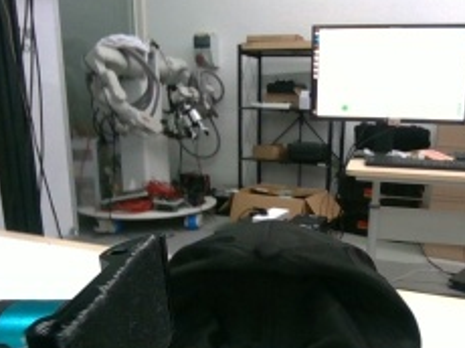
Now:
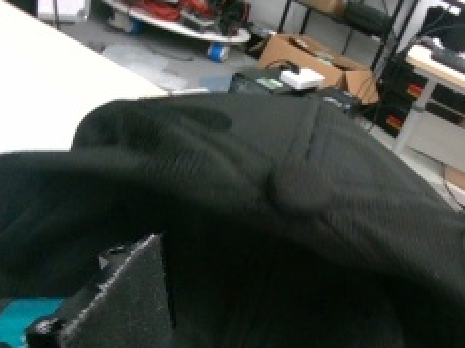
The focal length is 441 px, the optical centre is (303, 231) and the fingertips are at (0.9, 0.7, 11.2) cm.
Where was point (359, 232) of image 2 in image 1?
[297, 257]
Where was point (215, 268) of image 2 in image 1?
[247, 301]
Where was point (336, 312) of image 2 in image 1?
[306, 302]
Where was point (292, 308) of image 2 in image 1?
[287, 309]
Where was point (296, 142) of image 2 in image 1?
[262, 236]
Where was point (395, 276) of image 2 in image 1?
[323, 274]
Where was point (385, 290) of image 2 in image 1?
[323, 284]
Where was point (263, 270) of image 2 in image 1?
[267, 295]
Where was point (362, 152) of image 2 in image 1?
[292, 231]
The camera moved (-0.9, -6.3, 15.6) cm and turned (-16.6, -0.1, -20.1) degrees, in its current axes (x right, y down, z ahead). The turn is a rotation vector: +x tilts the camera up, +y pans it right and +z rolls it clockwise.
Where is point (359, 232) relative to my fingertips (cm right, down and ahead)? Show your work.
In image 1: (297, 257)
Lens distortion: small
Corrected for the turn = (297, 257) rotated by (16.6, 0.1, 20.1) degrees = (312, 126)
Shift in y = 126 - 232 = -106 px
Pixels from centre = 126 - 231 = -105 px
Depth = (focal length × move down - pixels from centre × move ahead) / shift = (441 × (-6.3) - (-105) × 15.6) / (-106) = (-2778.3 - (-1638)) / (-106) = -1140.3 / (-106) = 10.8 cm
Right of the camera = (x - centre x) × depth / focal length = (359 - 303) × 10.8 / 441 = 1.4 cm
Down from the camera = (y - centre y) × depth / focal length = (232 - 231) × 10.8 / 441 = 0.0 cm
From the fingertips = (right, down, depth) - fingertips = (1.4, 0.0, 10.8) - (0.9, 0.7, 11.2) = (0.5, -0.7, -0.4) cm
Between the fingers? yes
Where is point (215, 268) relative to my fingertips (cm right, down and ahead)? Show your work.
In image 1: (247, 301)
Lens distortion: small
Corrected for the turn = (247, 301) rotated by (16.6, 0.1, 20.1) degrees = (249, 151)
Shift in y = 151 - 268 = -117 px
Pixels from centre = 151 - 231 = -80 px
Depth = (focal length × move down - pixels from centre × move ahead) / shift = (441 × (-6.3) - (-80) × 15.6) / (-117) = (-2778.3 - (-1248)) / (-117) = -1530.3 / (-117) = 13.1 cm
Right of the camera = (x - centre x) × depth / focal length = (215 - 303) × 13.1 / 441 = -2.6 cm
Down from the camera = (y - centre y) × depth / focal length = (268 - 231) × 13.1 / 441 = 1.1 cm
From the fingertips = (right, down, depth) - fingertips = (-2.6, 1.1, 13.1) - (0.9, 0.7, 11.2) = (-3.5, 0.4, 1.9) cm
Between the fingers? no
